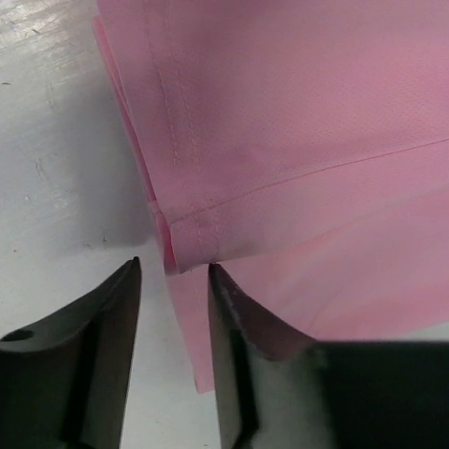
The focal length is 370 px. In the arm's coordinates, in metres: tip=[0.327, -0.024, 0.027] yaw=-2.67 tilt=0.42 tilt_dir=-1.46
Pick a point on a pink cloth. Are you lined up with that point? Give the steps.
Pink cloth: at (309, 135)
Going straight down, the gripper lands at: (173, 270)
Offset right in the image ≈ 0.055 m
Offset up in the image ≈ 0.052 m
Image right, in the arm's axes = (cos(yaw), sin(yaw)) = (cos(-2.67), sin(-2.67)) = (-0.891, -0.454)
Image up, in the arm's axes = (-sin(yaw), cos(yaw)) = (0.454, -0.891)
Move = offset right × image right + offset up × image up = 0.055 × (-0.891, -0.454) + 0.052 × (0.454, -0.891) = (-0.025, -0.071) m
Goal = tip + move = (0.327, -0.024) + (-0.025, -0.071) = (0.302, -0.095) m
Distance to move = √((-0.025)² + (-0.071)²) = 0.075 m
Lined up (within 0.02 m)? 0.075 ≥ 0.02, so no
